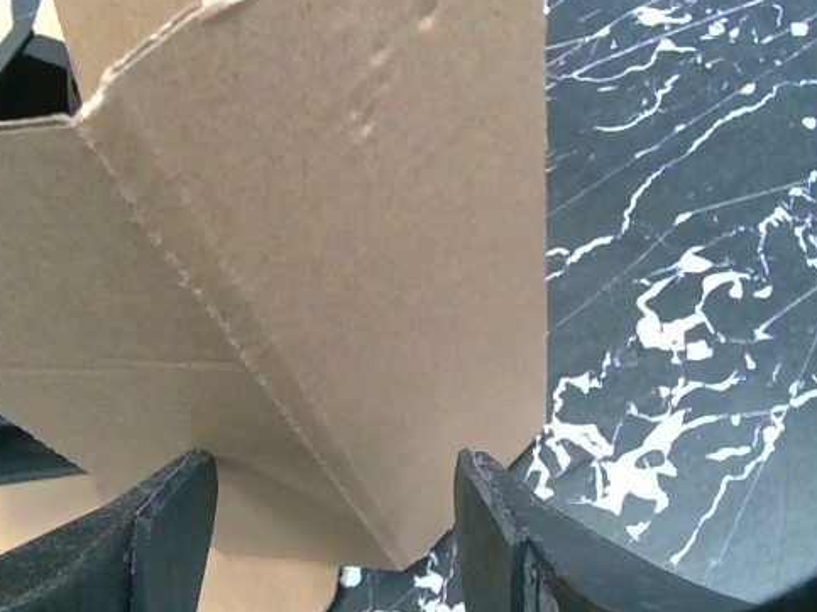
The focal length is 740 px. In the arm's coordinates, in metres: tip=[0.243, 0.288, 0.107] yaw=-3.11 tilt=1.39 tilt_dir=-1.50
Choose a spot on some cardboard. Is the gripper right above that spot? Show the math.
Cardboard: at (215, 266)
Going straight down, the gripper lands at: (329, 466)
Offset right in the image ≈ 0.003 m
Offset up in the image ≈ 0.002 m
Image right, in the arm's axes = (cos(yaw), sin(yaw)) = (cos(-3.11), sin(-3.11)) = (-1.000, -0.032)
Image up, in the arm's axes = (-sin(yaw), cos(yaw)) = (0.032, -1.000)
Move = offset right × image right + offset up × image up = 0.003 × (-1.000, -0.032) + 0.002 × (0.032, -1.000) = (-0.003, -0.002) m
New position = tip + move = (0.243, 0.288) + (-0.003, -0.002) = (0.240, 0.286) m
Length of the move = √((-0.003)² + (-0.002)²) = 0.004 m
Lined up (within 0.02 m)? 0.004 < 0.02, so yes
